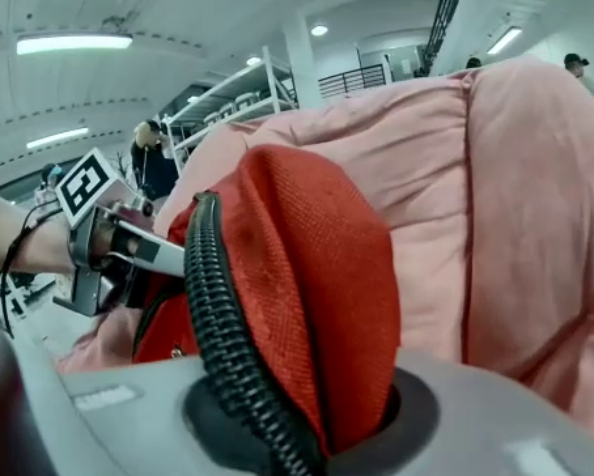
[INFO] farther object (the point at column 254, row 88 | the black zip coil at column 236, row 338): The point at column 254, row 88
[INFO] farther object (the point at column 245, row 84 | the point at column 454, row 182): The point at column 245, row 84
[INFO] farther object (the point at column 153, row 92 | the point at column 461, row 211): The point at column 153, row 92
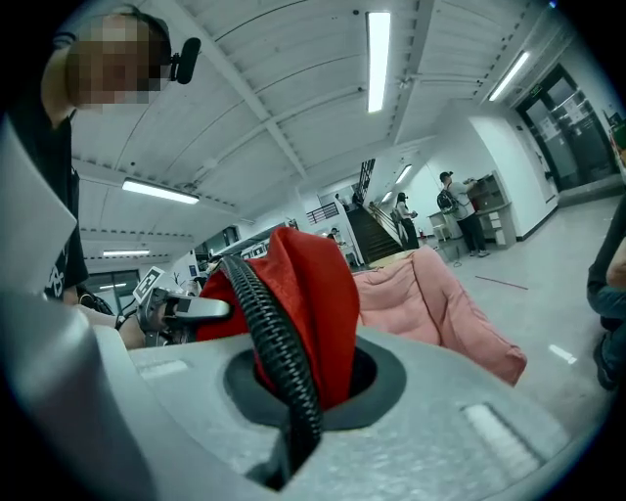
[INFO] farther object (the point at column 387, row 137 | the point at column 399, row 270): The point at column 387, row 137
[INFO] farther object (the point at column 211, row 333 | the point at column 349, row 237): The point at column 349, row 237
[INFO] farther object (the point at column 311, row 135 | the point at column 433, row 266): The point at column 311, row 135
